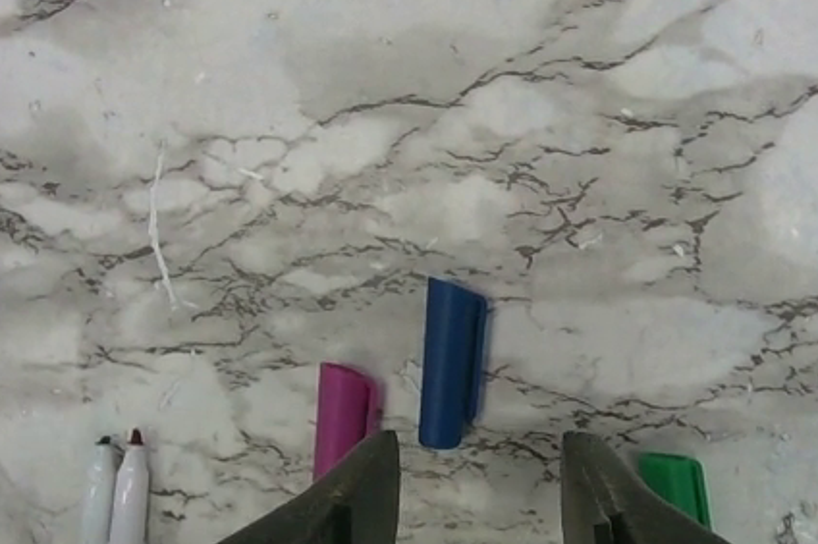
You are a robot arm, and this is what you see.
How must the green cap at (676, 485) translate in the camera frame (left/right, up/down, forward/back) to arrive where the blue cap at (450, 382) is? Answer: left by 5.4 cm, up by 2.4 cm, forward by 0.5 cm
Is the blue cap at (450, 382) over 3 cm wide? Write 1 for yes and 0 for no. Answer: 0
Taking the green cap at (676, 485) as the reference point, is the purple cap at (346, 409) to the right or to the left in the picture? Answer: left
